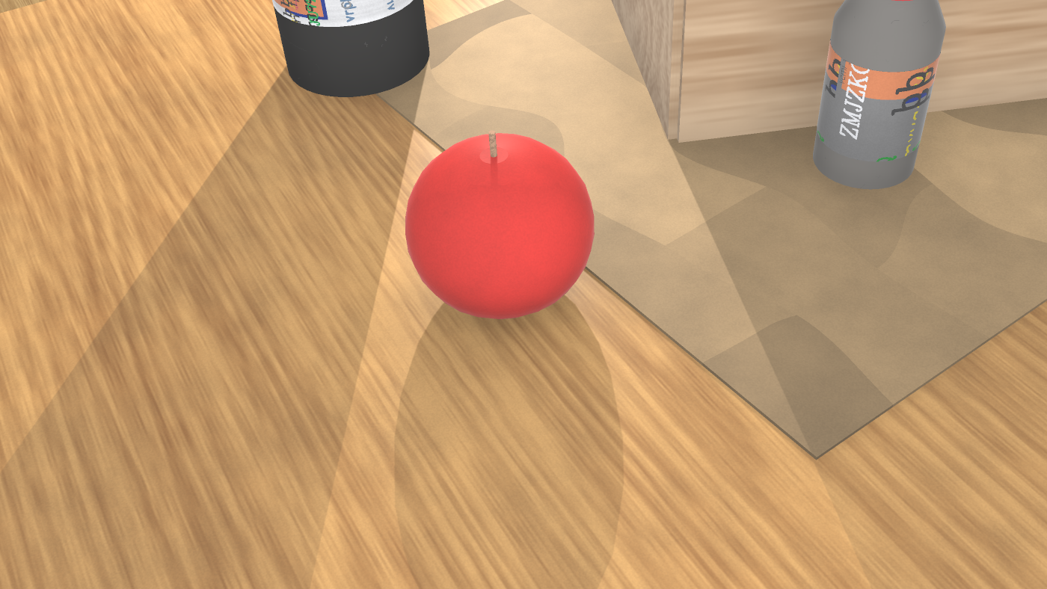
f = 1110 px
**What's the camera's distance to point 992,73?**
Around 52.1 centimeters.

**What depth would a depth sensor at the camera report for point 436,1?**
Around 64.0 centimeters.

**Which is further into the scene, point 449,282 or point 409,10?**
Point 409,10.

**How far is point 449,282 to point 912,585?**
Around 18.7 centimeters.

